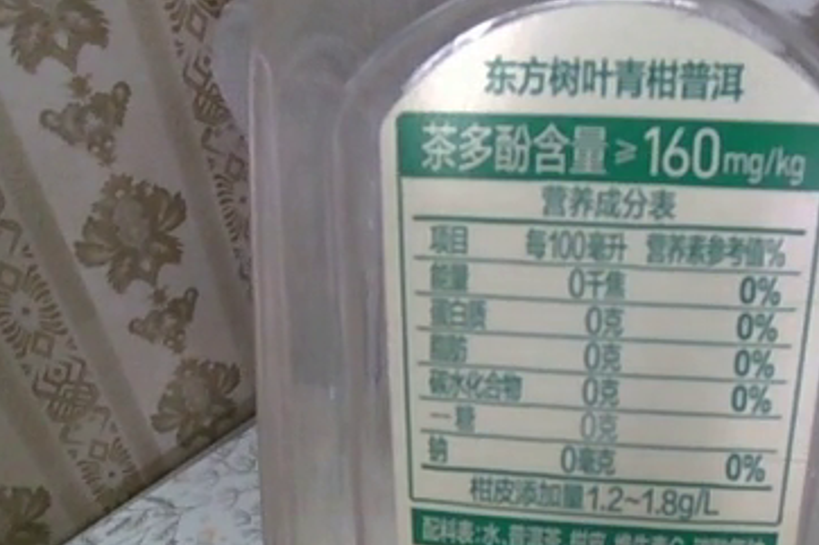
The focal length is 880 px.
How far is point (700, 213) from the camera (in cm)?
6.8
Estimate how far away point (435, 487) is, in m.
0.076
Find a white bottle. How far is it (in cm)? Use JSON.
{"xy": [611, 111], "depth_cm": 6.6}
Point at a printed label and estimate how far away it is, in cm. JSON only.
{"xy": [616, 179], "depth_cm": 6.7}
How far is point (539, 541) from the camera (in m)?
0.076
